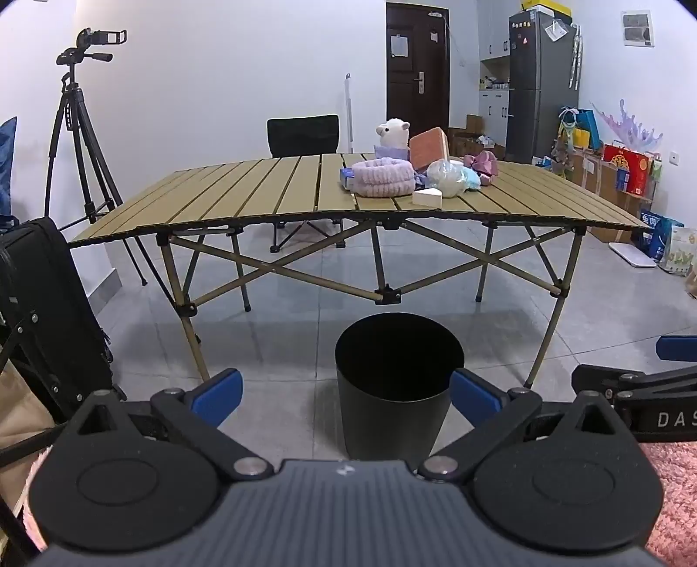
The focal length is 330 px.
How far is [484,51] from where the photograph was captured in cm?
317.7

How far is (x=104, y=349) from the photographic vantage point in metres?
0.67

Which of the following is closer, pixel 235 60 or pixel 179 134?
pixel 235 60

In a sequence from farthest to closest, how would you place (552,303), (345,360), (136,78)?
(136,78) → (552,303) → (345,360)

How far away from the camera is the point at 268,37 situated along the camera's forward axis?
1.53 metres

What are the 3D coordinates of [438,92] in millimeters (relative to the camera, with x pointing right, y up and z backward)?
(1217, 2675, -3662)

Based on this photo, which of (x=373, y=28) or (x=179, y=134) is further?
(x=179, y=134)

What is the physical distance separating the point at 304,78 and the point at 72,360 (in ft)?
6.33

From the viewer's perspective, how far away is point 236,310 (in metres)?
1.10

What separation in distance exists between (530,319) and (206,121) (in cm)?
212.9

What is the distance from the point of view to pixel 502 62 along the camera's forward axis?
117.71 inches

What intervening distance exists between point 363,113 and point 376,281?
1.26 metres

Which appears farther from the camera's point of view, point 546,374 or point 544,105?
point 544,105

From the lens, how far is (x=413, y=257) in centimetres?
141.3

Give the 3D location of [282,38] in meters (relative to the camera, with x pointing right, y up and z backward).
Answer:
(-0.409, 1.578, -1.541)

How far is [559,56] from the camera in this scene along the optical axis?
6.240ft

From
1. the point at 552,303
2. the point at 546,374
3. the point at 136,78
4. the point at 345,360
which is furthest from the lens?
the point at 136,78

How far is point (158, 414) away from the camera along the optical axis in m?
0.08

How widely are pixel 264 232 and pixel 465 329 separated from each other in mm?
1175

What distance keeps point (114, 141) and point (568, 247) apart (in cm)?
308.4

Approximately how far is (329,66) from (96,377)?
2003mm

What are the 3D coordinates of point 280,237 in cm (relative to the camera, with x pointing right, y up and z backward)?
(-34.6, 28.2, -163.2)

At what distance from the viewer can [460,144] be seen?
3.71m
